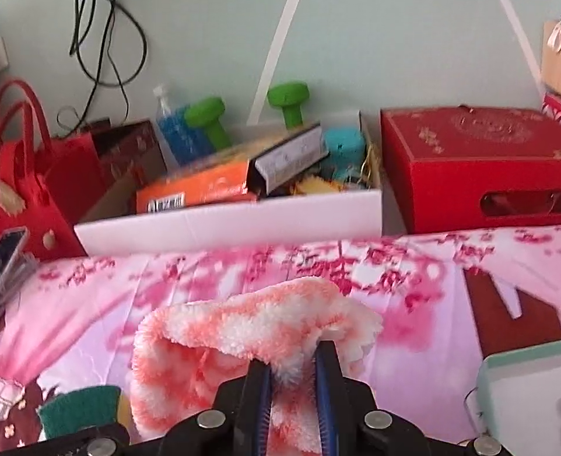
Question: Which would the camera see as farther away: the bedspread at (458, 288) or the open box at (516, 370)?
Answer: the bedspread

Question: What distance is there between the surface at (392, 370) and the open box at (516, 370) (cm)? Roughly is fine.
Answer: 9 cm

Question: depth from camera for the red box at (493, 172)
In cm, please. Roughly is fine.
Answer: 38 cm

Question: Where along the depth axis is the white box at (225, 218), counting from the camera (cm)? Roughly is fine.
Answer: 40 cm

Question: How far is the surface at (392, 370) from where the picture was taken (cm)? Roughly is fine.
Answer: 23 cm

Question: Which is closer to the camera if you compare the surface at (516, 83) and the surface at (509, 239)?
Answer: the surface at (509, 239)

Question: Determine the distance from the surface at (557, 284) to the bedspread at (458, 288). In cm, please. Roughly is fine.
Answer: 10 cm

